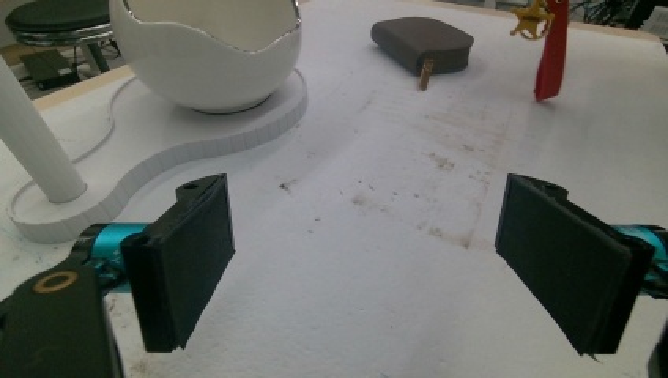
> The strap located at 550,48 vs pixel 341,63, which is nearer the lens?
the strap located at 550,48
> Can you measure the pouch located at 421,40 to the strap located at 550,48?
12.3 cm
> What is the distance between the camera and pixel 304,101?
30.8 cm
